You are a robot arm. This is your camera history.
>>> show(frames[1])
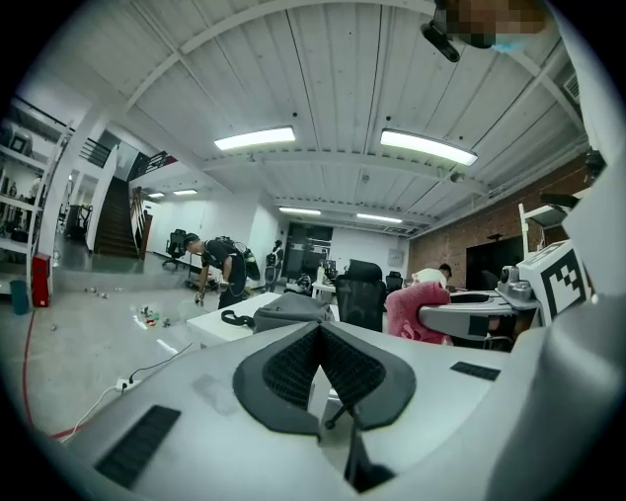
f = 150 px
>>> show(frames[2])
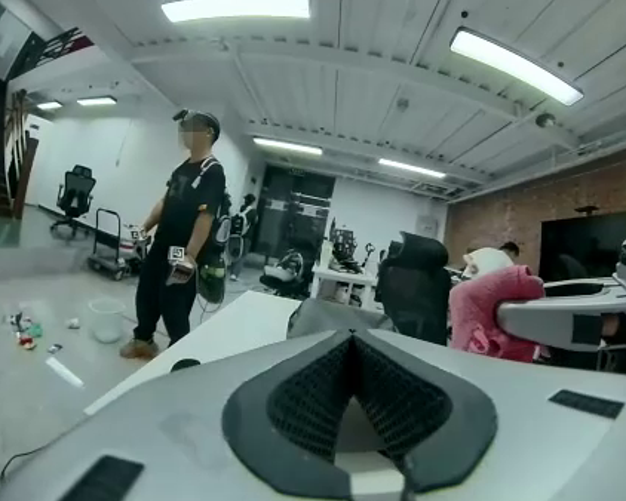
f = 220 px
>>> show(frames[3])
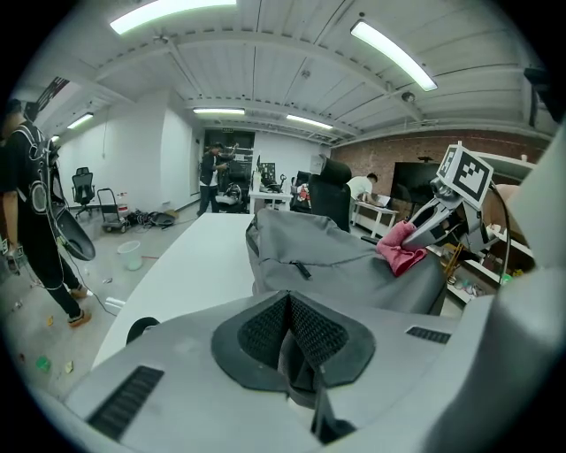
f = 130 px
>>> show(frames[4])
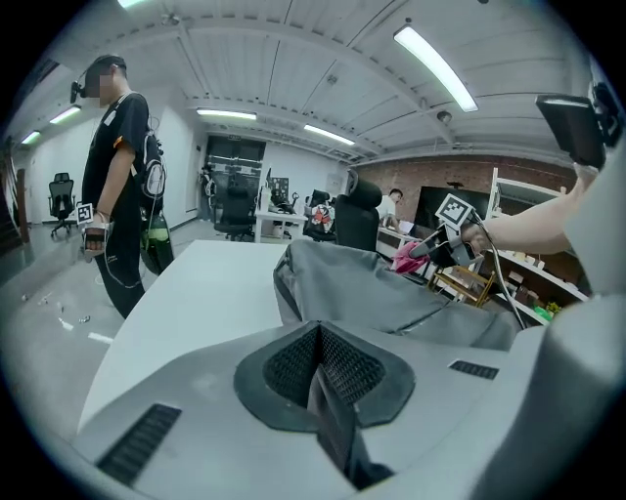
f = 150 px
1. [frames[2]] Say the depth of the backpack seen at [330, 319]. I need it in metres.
Approximately 0.62m.
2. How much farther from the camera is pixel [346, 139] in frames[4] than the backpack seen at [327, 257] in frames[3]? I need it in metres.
2.68m.
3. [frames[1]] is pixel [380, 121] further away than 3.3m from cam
Nope.
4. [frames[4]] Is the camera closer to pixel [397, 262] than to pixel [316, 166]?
Yep.
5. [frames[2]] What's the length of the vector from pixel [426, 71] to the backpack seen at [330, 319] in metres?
Approximately 2.40m.
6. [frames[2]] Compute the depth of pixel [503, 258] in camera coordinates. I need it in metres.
Approximately 2.04m.
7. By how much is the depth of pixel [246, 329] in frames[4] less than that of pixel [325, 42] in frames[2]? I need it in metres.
1.41m.
